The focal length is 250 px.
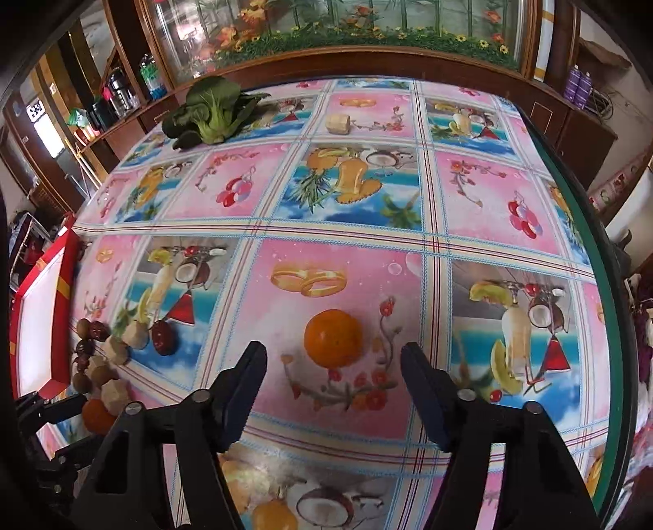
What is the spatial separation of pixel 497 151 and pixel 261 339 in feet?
1.13

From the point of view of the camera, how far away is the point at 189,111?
0.25m

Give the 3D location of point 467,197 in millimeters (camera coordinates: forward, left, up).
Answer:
(206, -128, 79)

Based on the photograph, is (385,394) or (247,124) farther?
(247,124)

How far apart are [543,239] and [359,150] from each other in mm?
216

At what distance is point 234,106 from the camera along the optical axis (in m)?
0.29

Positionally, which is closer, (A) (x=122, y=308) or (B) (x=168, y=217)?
(A) (x=122, y=308)

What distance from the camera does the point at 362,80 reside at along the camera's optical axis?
0.33m

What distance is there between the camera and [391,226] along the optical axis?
0.20 metres

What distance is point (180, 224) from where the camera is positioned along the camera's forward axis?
0.23 m

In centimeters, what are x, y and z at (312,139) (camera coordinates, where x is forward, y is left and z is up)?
(27.5, 2.6, 17.5)

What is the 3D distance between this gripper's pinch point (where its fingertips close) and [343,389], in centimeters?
3.3

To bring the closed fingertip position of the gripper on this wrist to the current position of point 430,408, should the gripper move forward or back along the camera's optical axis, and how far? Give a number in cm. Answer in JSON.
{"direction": "back", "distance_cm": 5.4}

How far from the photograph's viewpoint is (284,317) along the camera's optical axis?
16.9 centimetres

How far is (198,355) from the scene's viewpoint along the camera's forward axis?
0.528 ft

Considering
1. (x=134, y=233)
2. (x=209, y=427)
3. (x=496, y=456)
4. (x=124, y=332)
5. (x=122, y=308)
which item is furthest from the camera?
(x=134, y=233)

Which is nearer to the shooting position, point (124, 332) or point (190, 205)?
point (124, 332)

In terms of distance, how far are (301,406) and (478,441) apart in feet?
0.37

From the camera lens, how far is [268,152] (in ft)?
0.89

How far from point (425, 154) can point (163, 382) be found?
335 mm

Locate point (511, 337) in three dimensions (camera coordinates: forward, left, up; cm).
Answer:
(14.2, -12.6, -4.0)

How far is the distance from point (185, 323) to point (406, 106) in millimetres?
384

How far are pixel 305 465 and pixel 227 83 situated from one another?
18.19 inches

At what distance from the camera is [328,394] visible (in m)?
0.14

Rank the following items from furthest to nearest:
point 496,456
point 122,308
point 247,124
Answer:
point 247,124 > point 122,308 > point 496,456

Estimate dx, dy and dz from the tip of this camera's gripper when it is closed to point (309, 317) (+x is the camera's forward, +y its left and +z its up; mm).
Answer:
(38, 17, 12)

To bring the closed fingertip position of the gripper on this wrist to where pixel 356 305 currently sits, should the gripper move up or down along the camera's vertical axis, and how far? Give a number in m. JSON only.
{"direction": "up", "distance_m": 0.019}
